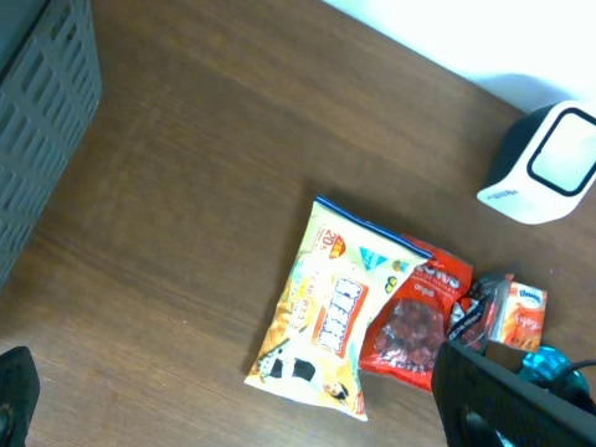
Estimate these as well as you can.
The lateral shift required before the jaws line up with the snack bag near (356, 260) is five inches to the right.
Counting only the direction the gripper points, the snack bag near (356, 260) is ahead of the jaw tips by twelve inches.
